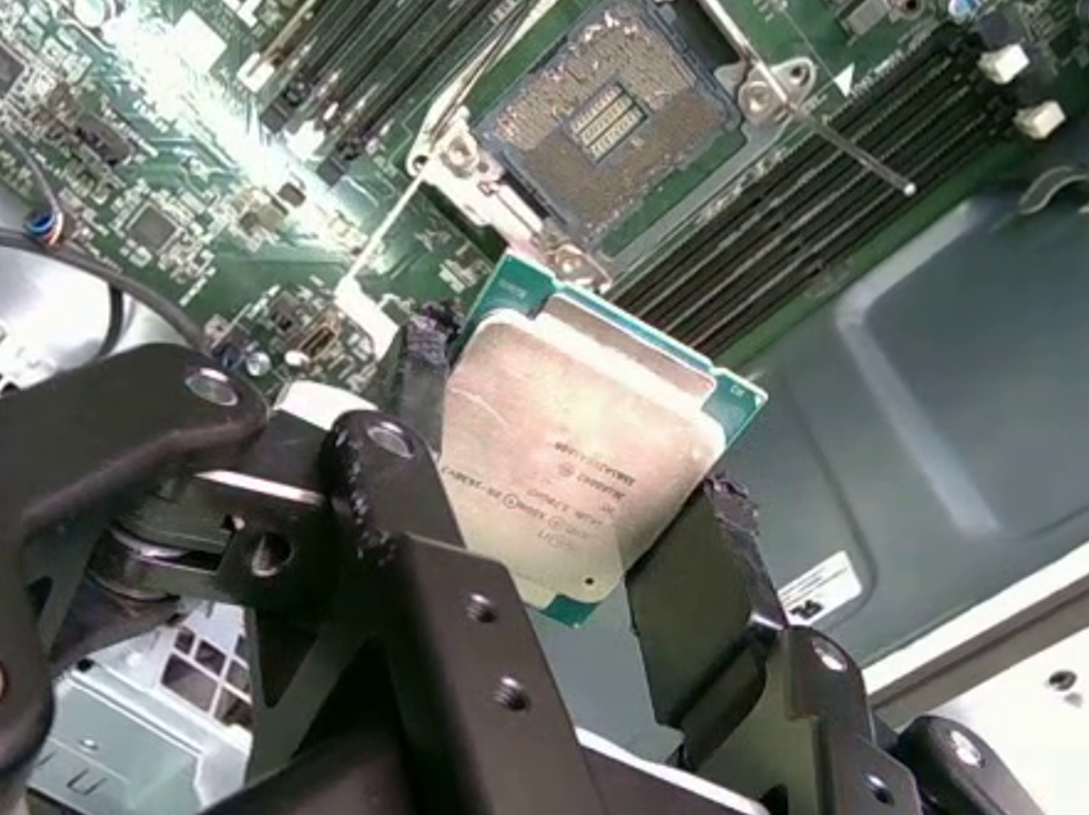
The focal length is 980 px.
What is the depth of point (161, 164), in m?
0.289
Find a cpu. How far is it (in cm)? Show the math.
Pixel: (576, 468)
Endpoints: (445, 383), (675, 513)
Size in pixels = √((675 - 445)² + (513 - 383)²) = 264 px
Actual size ≈ 4.1 cm
Distance = focal length · actual size / size in pixels = 980 · 4.1 / 264 = 15.2 cm
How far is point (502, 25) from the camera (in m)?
0.264
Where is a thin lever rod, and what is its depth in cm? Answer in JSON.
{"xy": [840, 144], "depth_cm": 27.6}
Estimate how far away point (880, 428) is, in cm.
26.0
